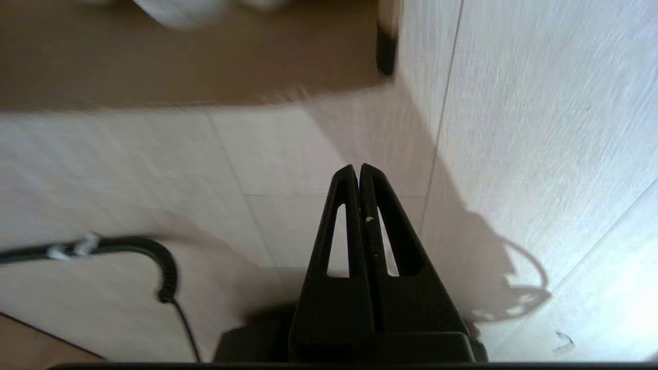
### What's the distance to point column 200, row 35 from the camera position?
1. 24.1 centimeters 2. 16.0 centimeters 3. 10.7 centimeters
1. 24.1 centimeters

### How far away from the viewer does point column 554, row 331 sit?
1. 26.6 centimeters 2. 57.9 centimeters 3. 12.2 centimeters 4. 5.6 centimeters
2. 57.9 centimeters

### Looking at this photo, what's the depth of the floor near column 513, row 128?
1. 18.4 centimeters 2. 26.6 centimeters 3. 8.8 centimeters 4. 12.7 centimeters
2. 26.6 centimeters

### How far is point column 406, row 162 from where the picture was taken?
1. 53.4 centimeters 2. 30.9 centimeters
2. 30.9 centimeters

